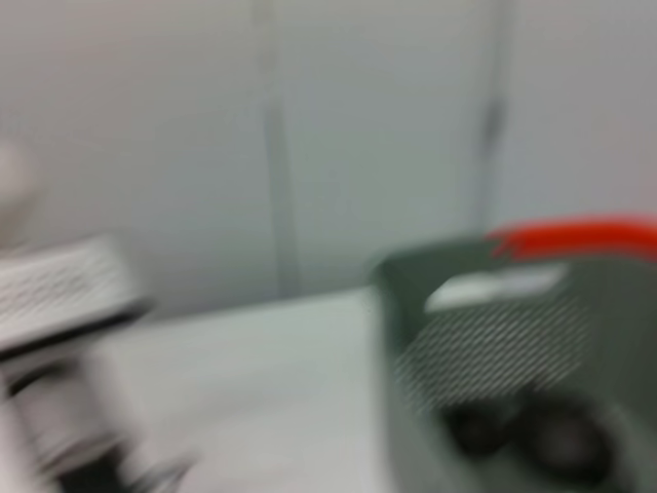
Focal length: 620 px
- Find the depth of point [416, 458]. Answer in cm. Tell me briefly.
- Close to 38.5 cm.
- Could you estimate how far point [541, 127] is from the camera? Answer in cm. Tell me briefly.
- About 72.4 cm from the camera.
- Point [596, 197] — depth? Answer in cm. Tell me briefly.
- 78.7 cm.
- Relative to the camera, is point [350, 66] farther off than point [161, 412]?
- yes
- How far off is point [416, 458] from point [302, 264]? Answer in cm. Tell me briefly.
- Looks like 42.7 cm.
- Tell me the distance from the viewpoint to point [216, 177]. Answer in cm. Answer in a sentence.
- Its depth is about 70.9 cm.
